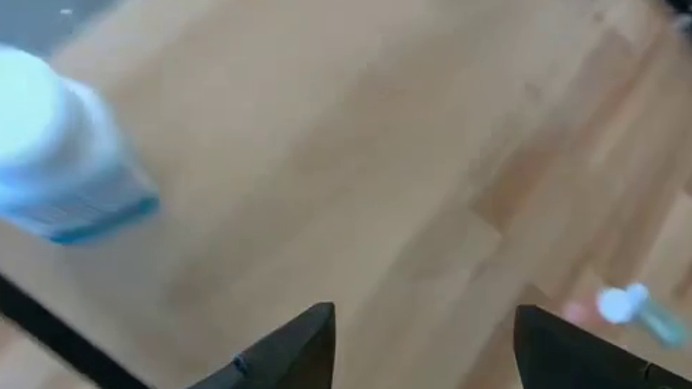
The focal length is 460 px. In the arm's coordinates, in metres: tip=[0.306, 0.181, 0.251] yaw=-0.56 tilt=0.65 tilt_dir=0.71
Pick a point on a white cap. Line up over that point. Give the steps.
White cap: pixel (3, 109)
Spot straight below the gripper: (331, 361)
Gap right in the picture ~ -0.119 m
Gap up in the picture ~ 0.064 m
Picture right, in the arm's axes = (cos(yaw), sin(yaw)) = (cos(-0.56), sin(-0.56)) = (0.847, -0.531)
Picture up, in the arm's axes = (-sin(yaw), cos(yaw)) = (0.531, 0.847)
Move = gap right * picture right + gap up * picture up = -0.119 * (0.847, -0.531) + 0.064 * (0.531, 0.847) = (-0.067, 0.117) m
New position = tip + move = (0.306, 0.181) + (-0.067, 0.117) = (0.239, 0.298) m
Distance to move = sqrt((-0.067)**2 + 0.117**2) = 0.135 m
Lined up to begin with (within 0.02 m)? 0.135 >= 0.02, so no
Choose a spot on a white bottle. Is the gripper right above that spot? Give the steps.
White bottle: pixel (36, 159)
Spot straight below the gripper: (331, 361)
Gap right in the picture ~ -0.110 m
Gap up in the picture ~ 0.051 m
Picture right, in the arm's axes = (cos(yaw), sin(yaw)) = (cos(-0.56), sin(-0.56)) = (0.847, -0.531)
Picture up, in the arm's axes = (-sin(yaw), cos(yaw)) = (0.531, 0.847)
Move = gap right * picture right + gap up * picture up = -0.110 * (0.847, -0.531) + 0.051 * (0.531, 0.847) = (-0.066, 0.102) m
New position = tip + move = (0.306, 0.181) + (-0.066, 0.102) = (0.240, 0.283) m
Distance to move = sqrt((-0.066)**2 + 0.102**2) = 0.121 m
Lined up (within 0.02 m)? 0.121 >= 0.02, so no
